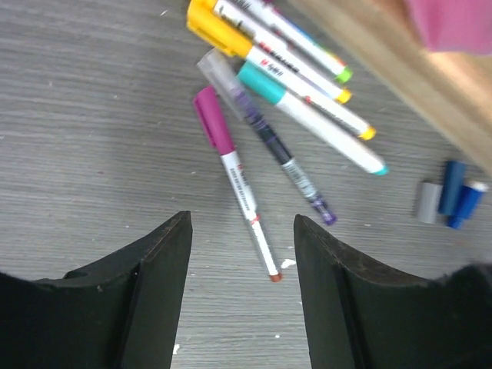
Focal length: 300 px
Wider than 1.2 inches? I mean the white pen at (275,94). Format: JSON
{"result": false}

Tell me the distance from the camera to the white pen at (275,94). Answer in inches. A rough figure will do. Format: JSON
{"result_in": 7}

